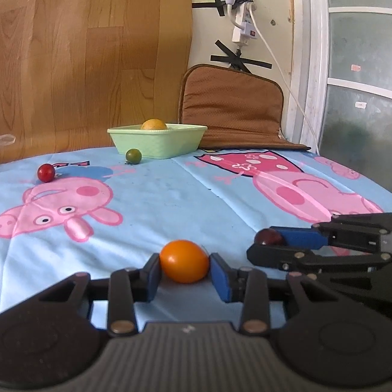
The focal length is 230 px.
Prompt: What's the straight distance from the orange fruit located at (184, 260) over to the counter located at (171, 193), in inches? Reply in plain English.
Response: The distance separating the orange fruit located at (184, 260) and the counter located at (171, 193) is roughly 5.8 inches.

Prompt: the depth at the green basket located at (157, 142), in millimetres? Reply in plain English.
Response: Looking through the camera, the green basket located at (157, 142) is about 383 millimetres away.

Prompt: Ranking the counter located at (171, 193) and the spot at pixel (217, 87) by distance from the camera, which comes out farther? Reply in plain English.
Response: Of the counter located at (171, 193) and the spot at pixel (217, 87), the more distant from the viewpoint is the spot at pixel (217, 87).

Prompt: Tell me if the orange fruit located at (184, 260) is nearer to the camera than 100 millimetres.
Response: No

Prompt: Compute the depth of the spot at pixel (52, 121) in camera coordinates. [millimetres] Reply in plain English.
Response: The depth of the spot at pixel (52, 121) is 463 millimetres.

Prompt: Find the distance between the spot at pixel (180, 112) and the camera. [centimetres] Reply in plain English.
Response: The spot at pixel (180, 112) appears at a camera distance of 59.5 centimetres.

